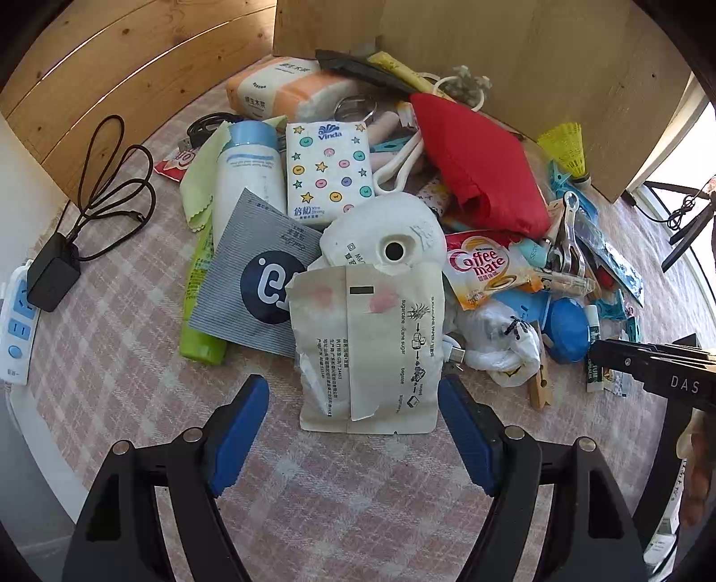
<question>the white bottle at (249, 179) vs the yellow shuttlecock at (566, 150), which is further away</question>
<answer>Looks like the yellow shuttlecock.</answer>
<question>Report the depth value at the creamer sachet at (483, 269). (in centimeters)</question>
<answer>14.6cm.</answer>
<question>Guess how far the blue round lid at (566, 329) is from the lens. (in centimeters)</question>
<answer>Estimated at 15.0cm.</answer>
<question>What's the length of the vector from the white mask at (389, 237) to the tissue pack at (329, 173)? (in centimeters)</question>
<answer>About 6.7cm.</answer>
